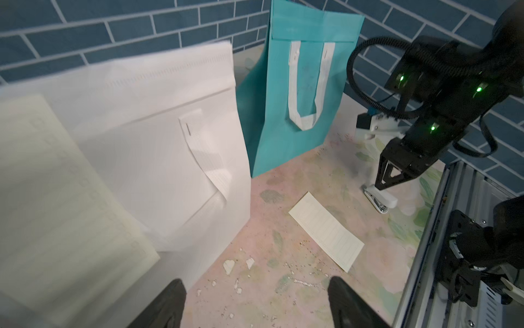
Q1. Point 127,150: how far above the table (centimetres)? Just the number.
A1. 20.6

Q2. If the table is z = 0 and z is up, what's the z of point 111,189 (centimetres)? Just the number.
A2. 19.2

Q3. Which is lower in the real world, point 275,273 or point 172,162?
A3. point 275,273

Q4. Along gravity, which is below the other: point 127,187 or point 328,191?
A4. point 328,191

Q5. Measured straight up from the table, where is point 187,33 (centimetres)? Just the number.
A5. 6.0

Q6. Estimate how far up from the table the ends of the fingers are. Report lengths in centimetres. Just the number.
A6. 21.9

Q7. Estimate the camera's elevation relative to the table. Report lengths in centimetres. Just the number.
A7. 32.4

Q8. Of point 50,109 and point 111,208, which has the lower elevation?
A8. point 111,208

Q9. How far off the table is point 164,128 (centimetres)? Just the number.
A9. 20.5

